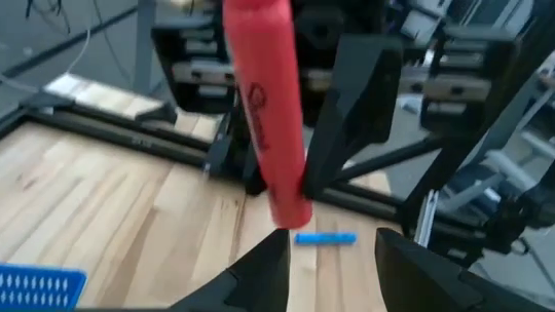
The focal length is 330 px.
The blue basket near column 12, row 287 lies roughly 40.5 centimeters from the fingertips.
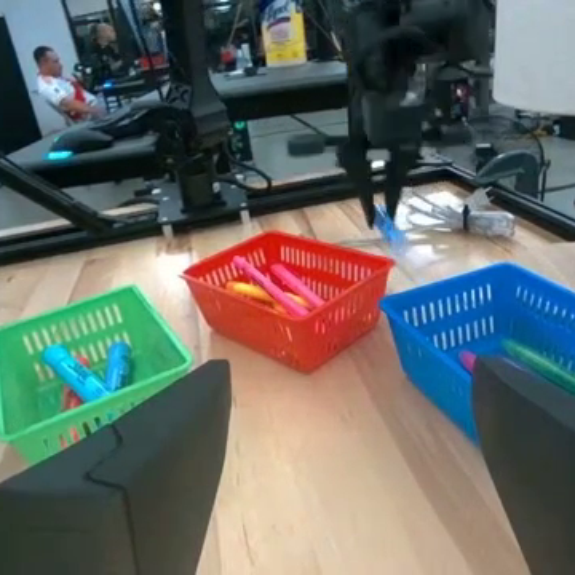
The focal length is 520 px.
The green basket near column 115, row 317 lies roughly 36.1 centimeters from the fingertips.
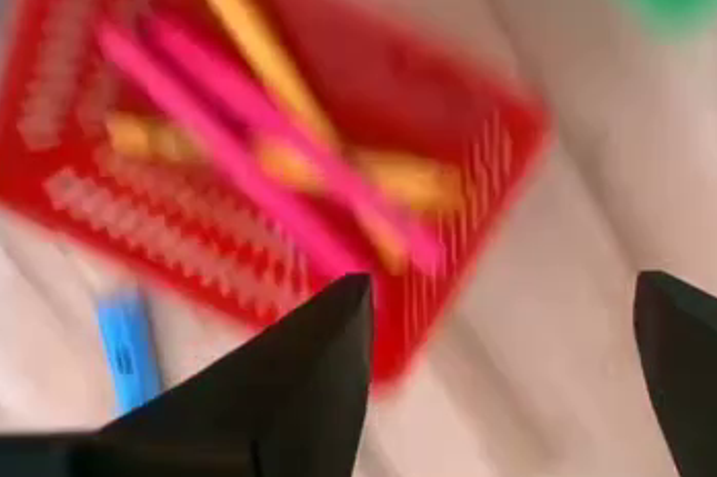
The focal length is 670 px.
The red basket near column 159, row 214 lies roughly 17.6 centimeters from the fingertips.
